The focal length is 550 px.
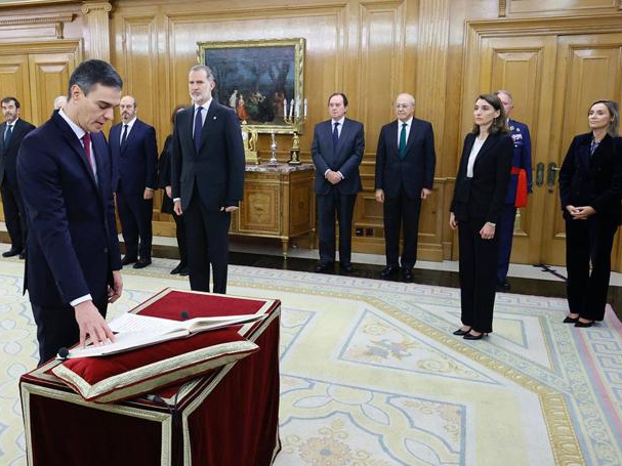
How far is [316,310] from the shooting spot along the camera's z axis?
14.2 ft

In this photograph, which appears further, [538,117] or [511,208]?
[538,117]

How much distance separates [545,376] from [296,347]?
1517mm

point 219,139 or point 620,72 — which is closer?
point 219,139

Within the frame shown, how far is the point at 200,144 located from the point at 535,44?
3.77 meters

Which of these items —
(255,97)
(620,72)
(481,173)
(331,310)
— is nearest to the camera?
(481,173)

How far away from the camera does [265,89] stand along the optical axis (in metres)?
6.58

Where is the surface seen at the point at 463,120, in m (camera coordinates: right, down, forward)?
(1.64, -1.21, 5.94)

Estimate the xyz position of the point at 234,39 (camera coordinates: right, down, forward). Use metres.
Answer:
(-0.92, -2.31, 6.63)

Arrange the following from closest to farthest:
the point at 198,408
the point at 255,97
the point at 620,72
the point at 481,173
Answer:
the point at 198,408, the point at 481,173, the point at 620,72, the point at 255,97

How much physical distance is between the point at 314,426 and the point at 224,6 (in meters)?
5.47

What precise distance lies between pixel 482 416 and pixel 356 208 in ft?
12.8

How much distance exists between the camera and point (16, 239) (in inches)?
240

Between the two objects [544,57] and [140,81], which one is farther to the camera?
[140,81]

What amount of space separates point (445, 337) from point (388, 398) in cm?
102

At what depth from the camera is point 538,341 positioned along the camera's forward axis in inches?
149

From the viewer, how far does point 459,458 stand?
2413 millimetres

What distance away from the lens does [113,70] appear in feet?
5.88

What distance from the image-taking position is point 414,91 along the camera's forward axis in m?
6.05

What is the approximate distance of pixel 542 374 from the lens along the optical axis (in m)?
3.27

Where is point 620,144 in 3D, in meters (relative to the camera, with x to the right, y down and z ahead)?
(2.10, -0.60, 3.76)

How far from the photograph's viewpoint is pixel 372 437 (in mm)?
2569

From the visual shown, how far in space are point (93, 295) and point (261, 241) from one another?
15.8 ft
